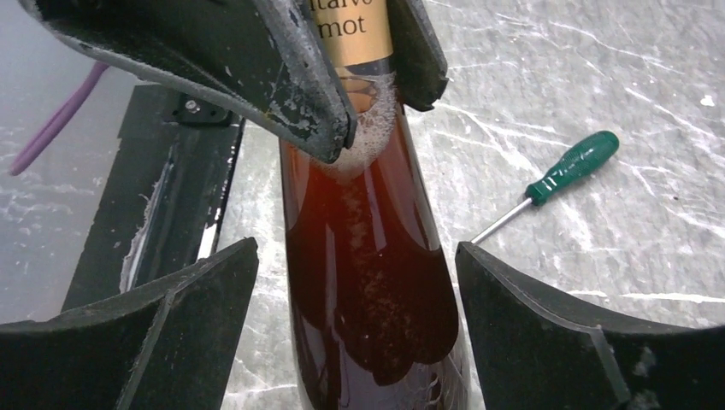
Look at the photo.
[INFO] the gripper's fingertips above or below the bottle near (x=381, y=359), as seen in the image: above
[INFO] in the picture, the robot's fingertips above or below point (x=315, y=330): above
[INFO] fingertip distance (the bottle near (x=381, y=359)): 47 millimeters
